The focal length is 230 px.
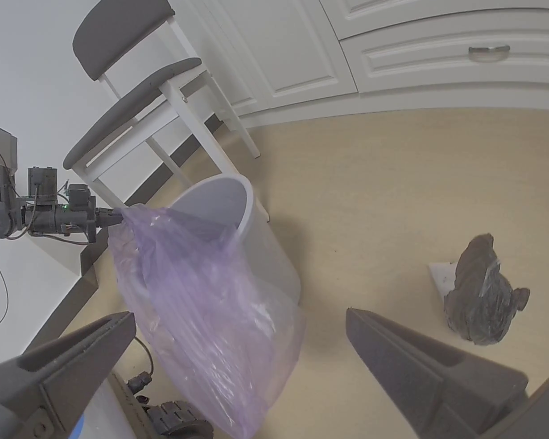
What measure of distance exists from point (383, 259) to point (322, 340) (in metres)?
0.178

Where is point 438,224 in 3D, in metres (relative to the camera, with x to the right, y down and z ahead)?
(0.308, 0.014, 0.395)

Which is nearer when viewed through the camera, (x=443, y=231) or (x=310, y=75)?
(x=443, y=231)

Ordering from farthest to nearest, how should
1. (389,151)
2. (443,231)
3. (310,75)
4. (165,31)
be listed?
(165,31), (310,75), (389,151), (443,231)

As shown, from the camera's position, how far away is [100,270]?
0.915m

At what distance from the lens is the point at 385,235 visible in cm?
43.9

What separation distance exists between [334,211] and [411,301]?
26.2 cm

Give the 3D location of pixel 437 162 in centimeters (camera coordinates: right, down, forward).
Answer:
(38.1, -12.4, 47.9)

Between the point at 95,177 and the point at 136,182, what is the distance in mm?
729

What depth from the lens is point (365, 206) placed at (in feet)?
1.663

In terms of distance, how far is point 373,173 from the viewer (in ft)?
1.829

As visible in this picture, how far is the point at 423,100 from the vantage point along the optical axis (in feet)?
1.937

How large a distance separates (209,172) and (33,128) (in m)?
0.911

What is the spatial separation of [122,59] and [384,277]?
1.434 meters

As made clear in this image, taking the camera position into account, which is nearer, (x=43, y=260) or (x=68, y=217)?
(x=68, y=217)

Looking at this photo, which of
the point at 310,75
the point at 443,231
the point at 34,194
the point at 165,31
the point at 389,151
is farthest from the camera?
the point at 165,31

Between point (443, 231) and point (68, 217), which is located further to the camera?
point (443, 231)

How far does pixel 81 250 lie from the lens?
97.8 cm

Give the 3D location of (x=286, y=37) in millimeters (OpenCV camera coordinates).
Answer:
(59, -584, 626)

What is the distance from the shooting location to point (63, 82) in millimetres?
716

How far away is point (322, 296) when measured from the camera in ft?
1.384

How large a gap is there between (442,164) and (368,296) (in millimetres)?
344

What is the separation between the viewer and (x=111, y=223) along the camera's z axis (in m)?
0.371
